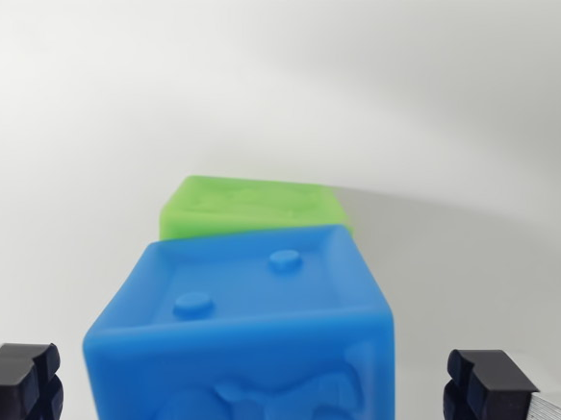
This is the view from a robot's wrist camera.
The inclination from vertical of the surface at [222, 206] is 1 deg.
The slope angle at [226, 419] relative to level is 7 deg.
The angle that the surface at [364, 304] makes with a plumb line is 1 deg.
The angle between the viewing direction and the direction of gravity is 15 deg.
